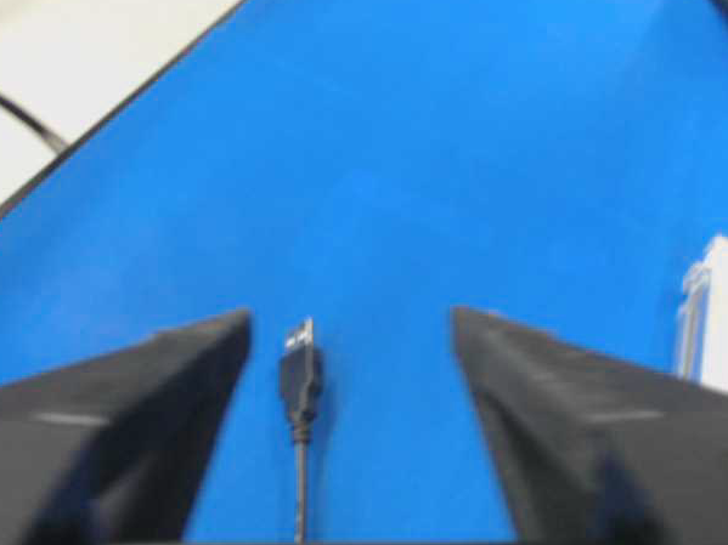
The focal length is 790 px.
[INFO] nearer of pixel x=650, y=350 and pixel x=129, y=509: pixel x=129, y=509
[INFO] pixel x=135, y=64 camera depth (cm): 42.1
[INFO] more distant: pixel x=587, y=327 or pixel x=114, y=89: pixel x=114, y=89
